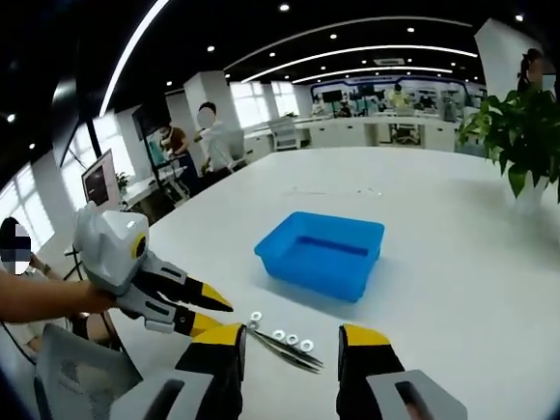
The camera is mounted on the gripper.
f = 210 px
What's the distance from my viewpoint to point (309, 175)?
70.5 centimeters

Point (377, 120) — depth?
221.0 centimeters

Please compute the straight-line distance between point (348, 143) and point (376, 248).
245.7 centimeters

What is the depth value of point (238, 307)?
27.0 centimeters

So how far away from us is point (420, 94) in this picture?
380.1 centimeters

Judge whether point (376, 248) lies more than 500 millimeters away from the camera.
no

